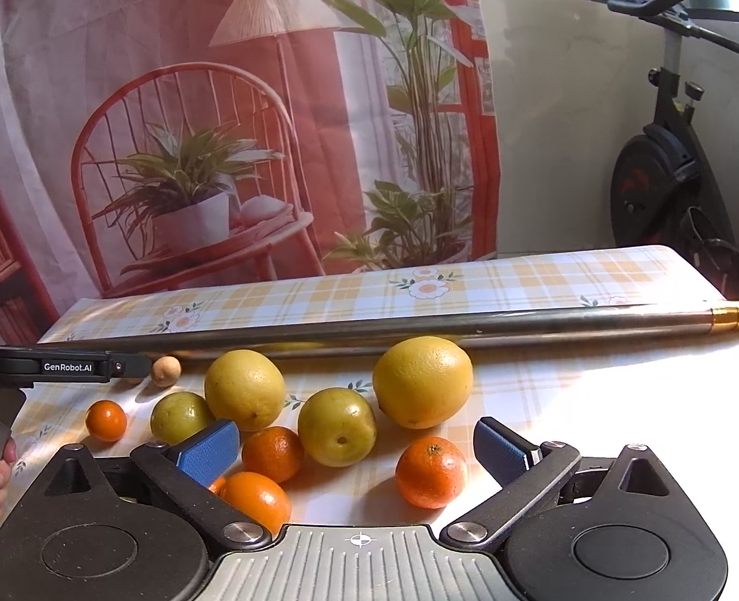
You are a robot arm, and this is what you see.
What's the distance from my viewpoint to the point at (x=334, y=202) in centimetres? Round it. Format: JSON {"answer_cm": 74}
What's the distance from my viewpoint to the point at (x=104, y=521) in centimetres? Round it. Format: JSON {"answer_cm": 5}
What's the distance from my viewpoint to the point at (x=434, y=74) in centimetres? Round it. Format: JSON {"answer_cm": 70}
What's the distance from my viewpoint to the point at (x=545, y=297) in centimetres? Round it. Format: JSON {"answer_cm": 33}
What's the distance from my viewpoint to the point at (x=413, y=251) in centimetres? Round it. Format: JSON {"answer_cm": 86}
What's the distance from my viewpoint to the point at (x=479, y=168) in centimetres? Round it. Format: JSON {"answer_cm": 84}
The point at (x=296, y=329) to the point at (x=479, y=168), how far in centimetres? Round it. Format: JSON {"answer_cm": 72}
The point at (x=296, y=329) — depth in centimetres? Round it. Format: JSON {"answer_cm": 29}
